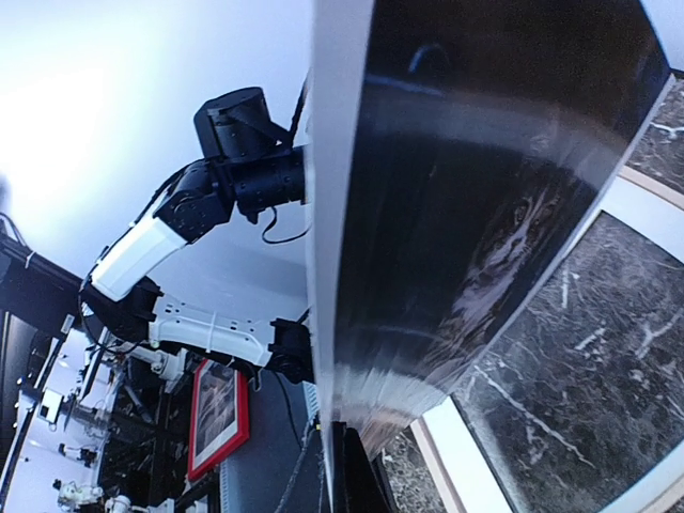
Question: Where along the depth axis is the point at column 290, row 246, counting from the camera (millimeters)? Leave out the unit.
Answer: 737

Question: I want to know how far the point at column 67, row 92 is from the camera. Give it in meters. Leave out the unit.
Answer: 0.484

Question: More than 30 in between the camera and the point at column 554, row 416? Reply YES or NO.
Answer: NO

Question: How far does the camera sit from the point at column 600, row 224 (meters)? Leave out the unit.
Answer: 0.367

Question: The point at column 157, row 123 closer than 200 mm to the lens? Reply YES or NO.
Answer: NO

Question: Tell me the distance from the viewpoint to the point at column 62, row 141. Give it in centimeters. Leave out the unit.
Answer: 52.5

